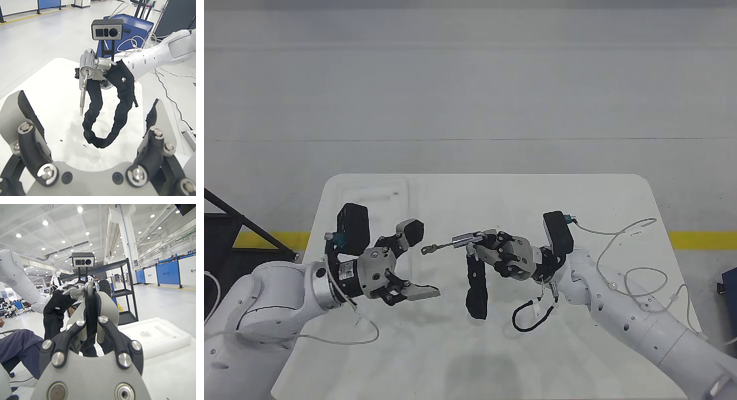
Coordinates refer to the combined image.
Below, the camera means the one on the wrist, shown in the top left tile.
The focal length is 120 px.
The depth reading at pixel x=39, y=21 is 3118 millimeters.
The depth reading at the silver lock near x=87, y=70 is 147 millimeters.
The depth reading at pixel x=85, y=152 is 387 millimeters.
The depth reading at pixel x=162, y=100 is 1719 millimeters.
